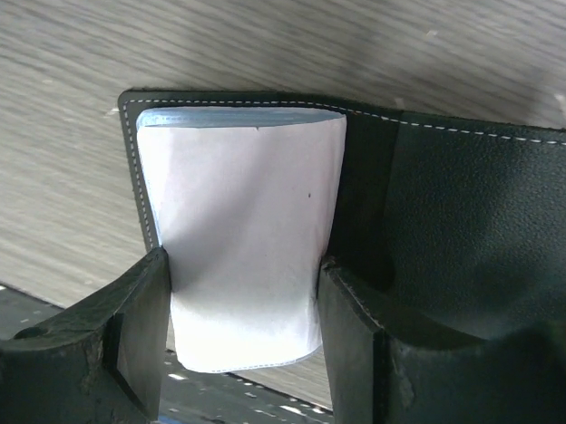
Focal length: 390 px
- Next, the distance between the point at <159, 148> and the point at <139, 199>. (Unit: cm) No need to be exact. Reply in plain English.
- In the real scene, the point at <159, 148> and the point at <139, 199> are separated by 5 cm, point to point.
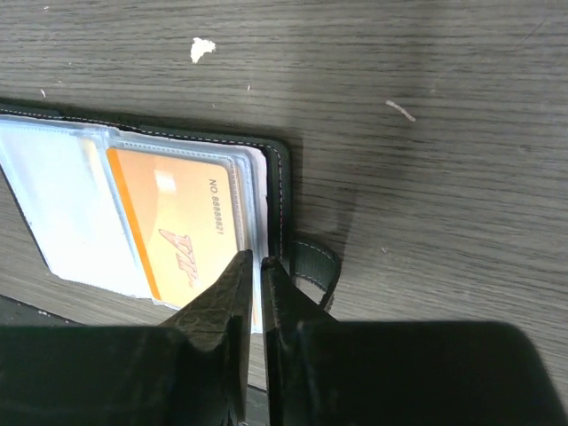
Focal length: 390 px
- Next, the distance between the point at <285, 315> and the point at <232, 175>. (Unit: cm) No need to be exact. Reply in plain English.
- In the real scene, the point at <285, 315> and the point at <232, 175> are separated by 6 cm, point to point.
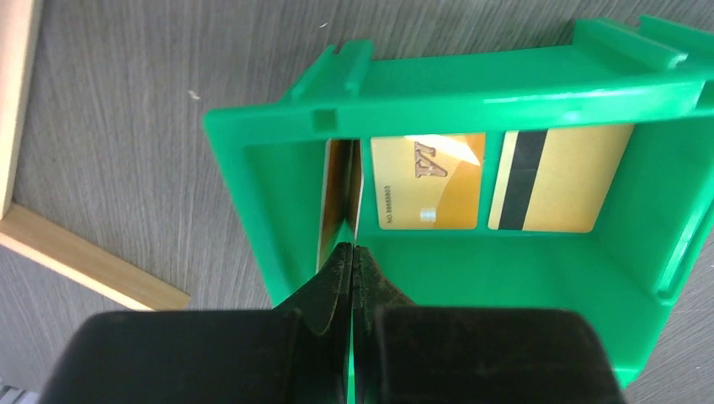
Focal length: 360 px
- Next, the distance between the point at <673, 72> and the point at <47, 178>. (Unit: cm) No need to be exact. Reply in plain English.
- In the real scene, the point at <673, 72> and the point at <47, 178> are separated by 31 cm, point to point.
